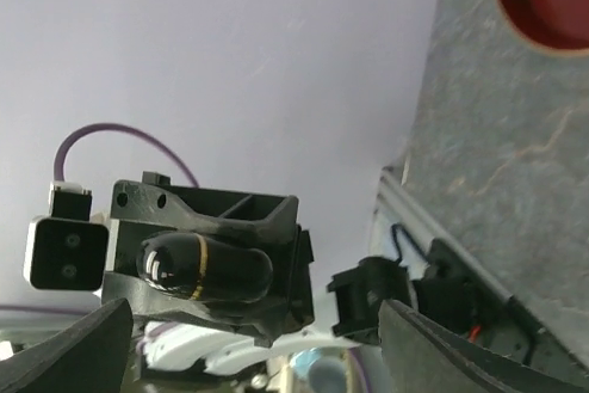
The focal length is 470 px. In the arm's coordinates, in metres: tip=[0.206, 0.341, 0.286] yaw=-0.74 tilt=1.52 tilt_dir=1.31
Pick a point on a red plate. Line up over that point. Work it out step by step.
Red plate: pixel (588, 10)
Spot straight below the gripper: right of the picture
Gap right in the picture ~ -0.113 m
Gap up in the picture ~ 0.230 m
Picture right, in the arm's axes = (cos(yaw), sin(yaw)) = (cos(-0.74), sin(-0.74)) = (0.738, -0.674)
Picture up, in the arm's axes = (-sin(yaw), cos(yaw)) = (0.674, 0.738)
Move = gap right * picture right + gap up * picture up = -0.113 * (0.738, -0.674) + 0.230 * (0.674, 0.738) = (0.072, 0.246) m
New position = tip + move = (0.206, 0.341) + (0.072, 0.246) = (0.278, 0.587) m
Distance to move = sqrt(0.072**2 + 0.246**2) = 0.256 m
Lined up before the move (within 0.02 m)? 0.256 >= 0.02, so no
